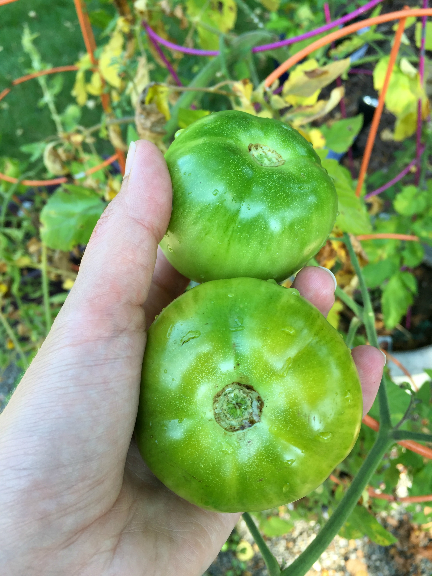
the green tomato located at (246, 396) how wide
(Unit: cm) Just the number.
8.3
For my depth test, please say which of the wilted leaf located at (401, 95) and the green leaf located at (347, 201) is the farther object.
wilted leaf
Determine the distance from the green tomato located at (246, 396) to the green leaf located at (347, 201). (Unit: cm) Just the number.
13.2
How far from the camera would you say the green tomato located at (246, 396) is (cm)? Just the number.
22.0
